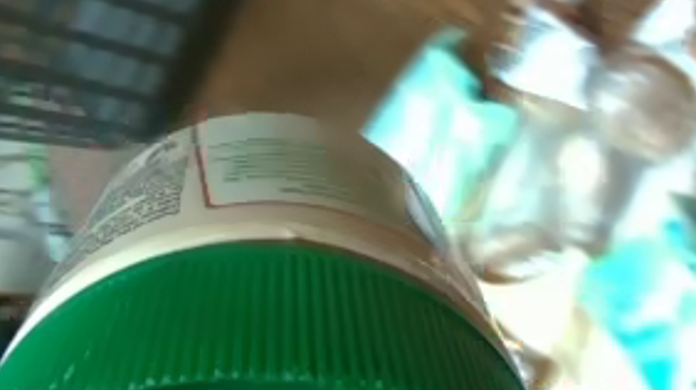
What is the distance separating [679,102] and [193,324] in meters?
0.293

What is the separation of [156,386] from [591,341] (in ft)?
1.009

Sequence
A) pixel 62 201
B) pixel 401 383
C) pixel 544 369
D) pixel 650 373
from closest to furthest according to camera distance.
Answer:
1. pixel 401 383
2. pixel 650 373
3. pixel 544 369
4. pixel 62 201

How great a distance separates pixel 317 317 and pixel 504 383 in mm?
22

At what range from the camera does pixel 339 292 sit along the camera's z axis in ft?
0.262

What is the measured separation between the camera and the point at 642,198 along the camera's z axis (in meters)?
0.334

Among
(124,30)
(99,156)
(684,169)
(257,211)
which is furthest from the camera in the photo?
(99,156)

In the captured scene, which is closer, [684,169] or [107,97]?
[684,169]

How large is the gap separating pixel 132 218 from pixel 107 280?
1.4 cm

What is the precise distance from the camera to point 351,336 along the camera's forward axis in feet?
0.244

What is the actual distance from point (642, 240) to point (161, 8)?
0.426m

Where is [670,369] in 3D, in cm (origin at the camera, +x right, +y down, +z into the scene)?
(10.8, 5.8, 28.3)

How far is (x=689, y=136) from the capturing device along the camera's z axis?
0.323 metres

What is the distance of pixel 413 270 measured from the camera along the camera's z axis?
91mm

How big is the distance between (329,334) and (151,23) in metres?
0.571

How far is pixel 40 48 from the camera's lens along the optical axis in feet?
1.843

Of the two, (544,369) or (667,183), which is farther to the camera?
(544,369)

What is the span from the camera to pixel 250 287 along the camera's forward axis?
0.079 m

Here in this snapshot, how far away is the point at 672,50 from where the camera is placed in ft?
1.071

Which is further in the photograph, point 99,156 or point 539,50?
point 99,156

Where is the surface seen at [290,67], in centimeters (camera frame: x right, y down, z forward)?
(-4.3, -9.2, 57.5)

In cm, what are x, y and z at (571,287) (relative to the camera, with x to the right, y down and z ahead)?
(9.3, 3.8, 34.9)

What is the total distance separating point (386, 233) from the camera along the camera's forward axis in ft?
0.322
